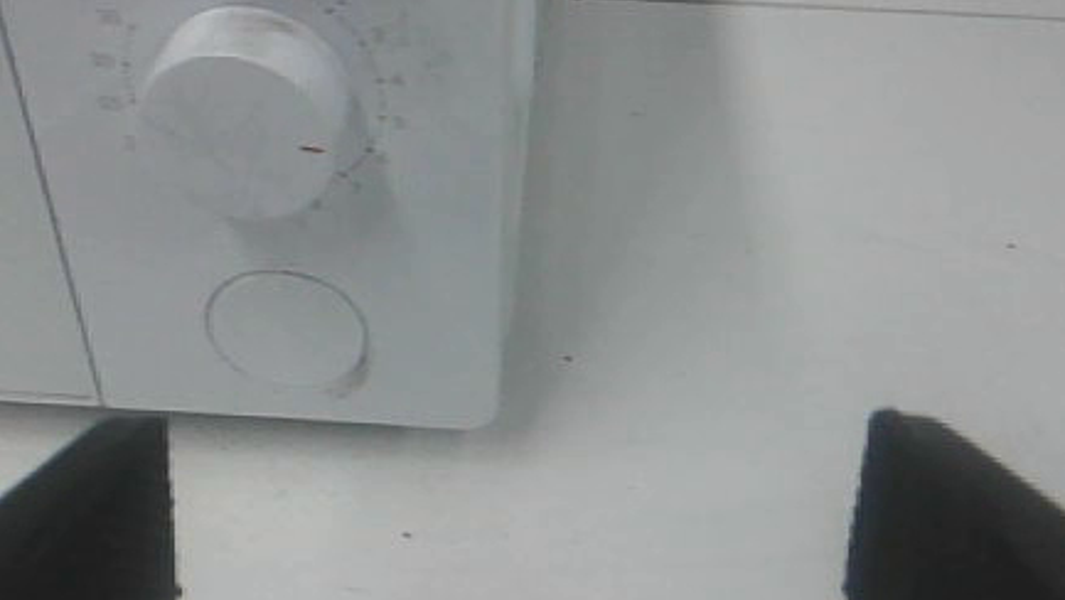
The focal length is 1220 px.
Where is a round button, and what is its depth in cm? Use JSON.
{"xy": [289, 333], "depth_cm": 27.2}
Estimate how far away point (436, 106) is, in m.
0.234
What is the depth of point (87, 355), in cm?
28.1
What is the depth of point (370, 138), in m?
0.239
